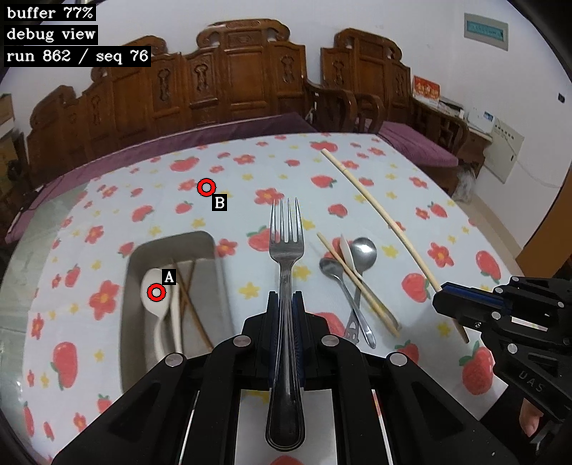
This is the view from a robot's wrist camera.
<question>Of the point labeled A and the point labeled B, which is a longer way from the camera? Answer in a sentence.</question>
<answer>Between the point labeled A and the point labeled B, the one lying at greater depth is the point labeled B.</answer>
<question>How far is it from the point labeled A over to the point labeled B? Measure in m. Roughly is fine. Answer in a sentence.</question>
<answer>The point labeled B lies at a distance from the point labeled A of about 0.26 m.</answer>
